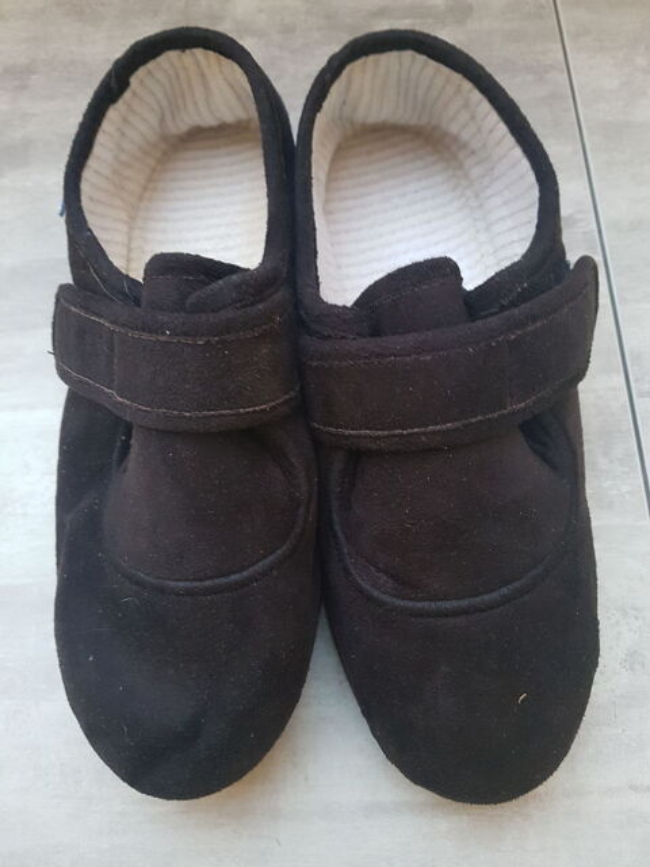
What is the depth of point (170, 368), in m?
0.193
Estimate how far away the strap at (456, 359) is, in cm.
21.9
